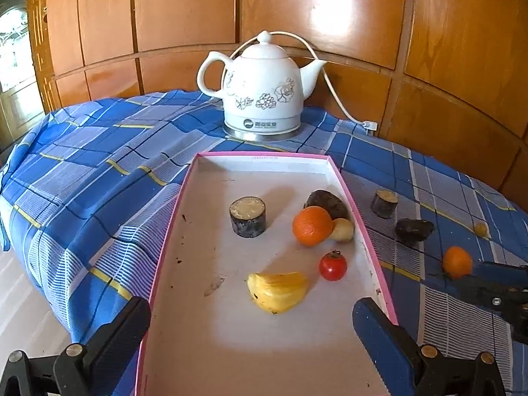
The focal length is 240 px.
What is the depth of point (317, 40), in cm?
40.4
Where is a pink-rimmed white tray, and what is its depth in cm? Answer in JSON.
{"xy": [170, 268], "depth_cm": 21.6}
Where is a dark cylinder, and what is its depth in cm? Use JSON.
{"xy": [248, 217], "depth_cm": 23.4}
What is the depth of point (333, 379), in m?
0.151
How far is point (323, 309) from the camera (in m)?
0.194
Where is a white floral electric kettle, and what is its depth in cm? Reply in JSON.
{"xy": [263, 98], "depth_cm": 35.7}
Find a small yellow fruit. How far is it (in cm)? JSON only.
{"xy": [343, 229], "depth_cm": 23.3}
